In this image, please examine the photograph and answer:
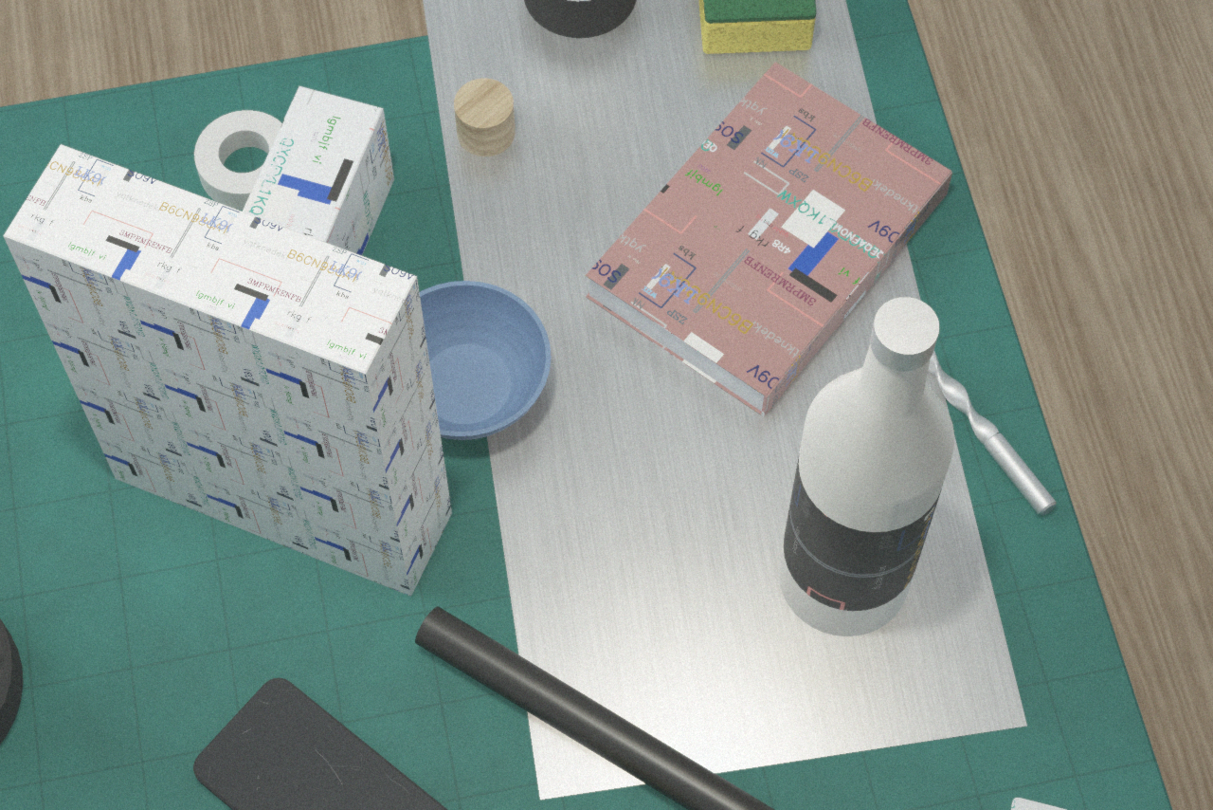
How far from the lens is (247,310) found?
3.487 ft

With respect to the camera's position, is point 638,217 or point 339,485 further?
point 638,217

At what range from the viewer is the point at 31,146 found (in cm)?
143.6

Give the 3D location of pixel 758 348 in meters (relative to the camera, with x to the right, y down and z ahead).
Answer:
(0.091, -0.034, 1.340)

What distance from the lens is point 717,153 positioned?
1.40 meters

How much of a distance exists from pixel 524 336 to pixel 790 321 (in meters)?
0.16

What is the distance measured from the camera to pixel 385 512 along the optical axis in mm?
1197

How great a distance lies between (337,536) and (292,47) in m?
1.43

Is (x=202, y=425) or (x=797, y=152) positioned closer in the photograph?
(x=202, y=425)

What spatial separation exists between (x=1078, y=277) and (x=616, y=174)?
1150 mm

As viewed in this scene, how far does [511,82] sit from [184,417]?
1.235 feet

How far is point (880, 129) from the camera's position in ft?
4.62

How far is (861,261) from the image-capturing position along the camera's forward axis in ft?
4.48

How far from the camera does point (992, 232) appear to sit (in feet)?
8.14

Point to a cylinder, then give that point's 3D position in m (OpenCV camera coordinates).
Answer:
[484,117], at (-0.076, -0.180, 1.407)

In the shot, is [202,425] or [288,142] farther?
[288,142]

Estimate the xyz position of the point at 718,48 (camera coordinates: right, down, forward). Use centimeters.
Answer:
(7.3, -23.1, 146.1)

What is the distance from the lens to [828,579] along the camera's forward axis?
1221 millimetres
